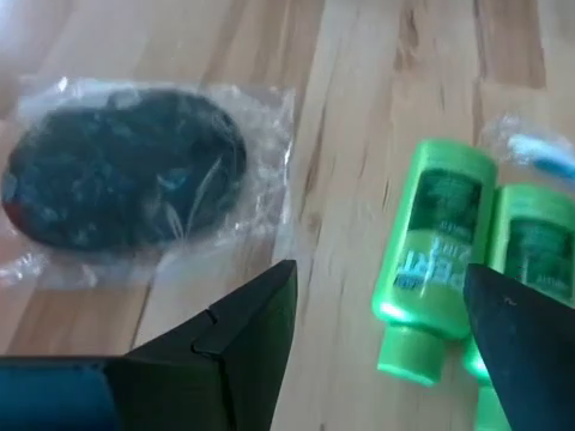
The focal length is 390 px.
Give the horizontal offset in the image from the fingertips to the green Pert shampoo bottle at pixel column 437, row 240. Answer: 25 mm right
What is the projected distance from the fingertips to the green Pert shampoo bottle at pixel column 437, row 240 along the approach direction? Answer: 43 mm
